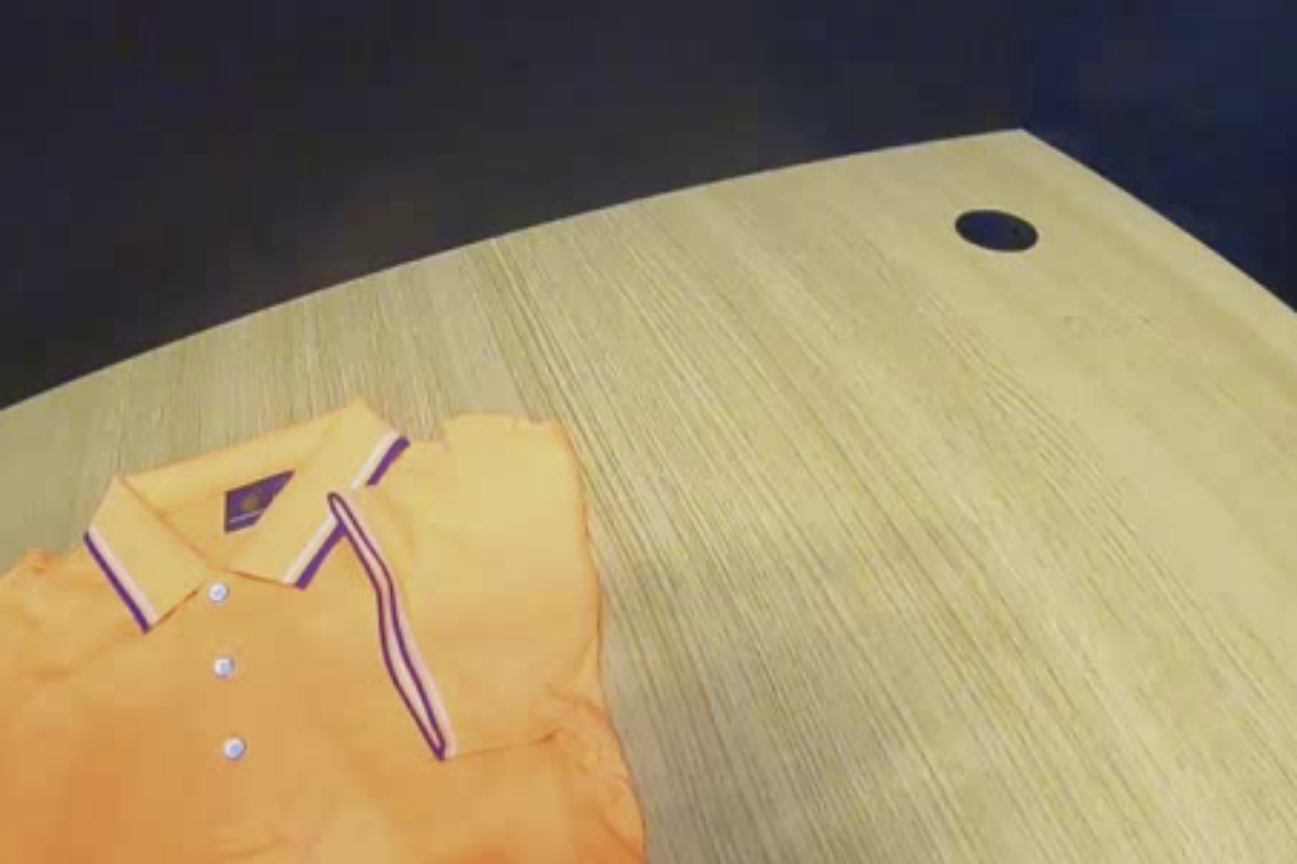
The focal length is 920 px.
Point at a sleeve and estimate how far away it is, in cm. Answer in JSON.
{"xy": [472, 518], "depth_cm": 40.3}
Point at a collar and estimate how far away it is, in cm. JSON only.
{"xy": [164, 546], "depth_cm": 42.9}
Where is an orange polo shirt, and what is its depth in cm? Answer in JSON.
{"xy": [253, 713], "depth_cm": 35.3}
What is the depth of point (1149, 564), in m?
0.31
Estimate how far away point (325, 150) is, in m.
0.49
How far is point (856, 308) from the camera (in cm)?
45.9
